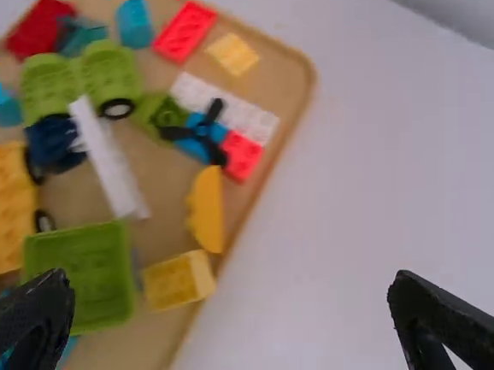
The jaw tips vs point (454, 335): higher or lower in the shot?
Higher.
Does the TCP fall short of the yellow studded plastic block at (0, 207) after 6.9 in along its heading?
No.
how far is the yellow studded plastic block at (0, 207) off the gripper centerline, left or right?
6.4 in left.
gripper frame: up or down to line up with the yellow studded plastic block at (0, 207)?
Down.
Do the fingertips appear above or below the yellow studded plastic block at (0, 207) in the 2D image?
Below.
